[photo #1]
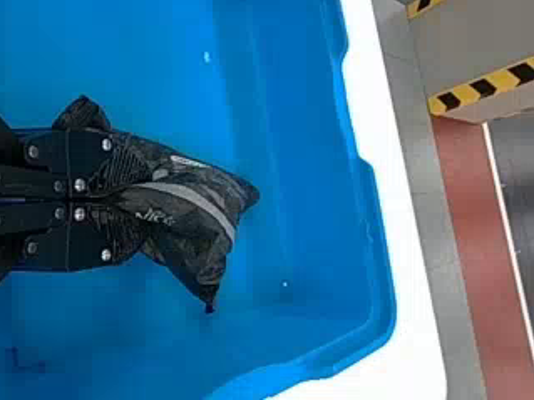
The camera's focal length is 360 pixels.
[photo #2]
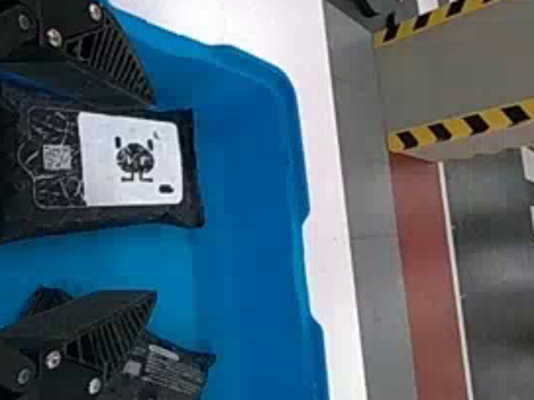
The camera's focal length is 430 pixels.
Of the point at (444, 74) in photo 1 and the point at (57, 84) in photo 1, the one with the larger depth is the point at (444, 74) in photo 1.
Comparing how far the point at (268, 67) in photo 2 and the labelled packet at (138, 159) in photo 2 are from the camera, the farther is the point at (268, 67) in photo 2.
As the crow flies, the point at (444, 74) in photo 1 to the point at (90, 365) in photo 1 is 2341 mm.
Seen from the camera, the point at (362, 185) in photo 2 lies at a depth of 2094 mm.
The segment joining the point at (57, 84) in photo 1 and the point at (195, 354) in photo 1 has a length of 168 mm.
